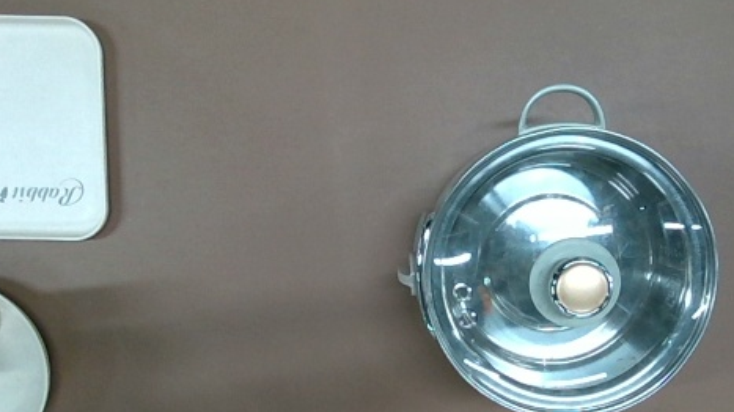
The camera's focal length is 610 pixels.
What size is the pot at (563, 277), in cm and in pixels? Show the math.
Actual size ~ 24.3 cm
Edges: (467, 381), (670, 164)
Size in the image = sqrt((670 - 467)**2 + (381 - 164)**2) = 297 px
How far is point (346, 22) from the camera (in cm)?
60.5
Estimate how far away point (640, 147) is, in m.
0.49
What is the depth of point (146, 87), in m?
0.61
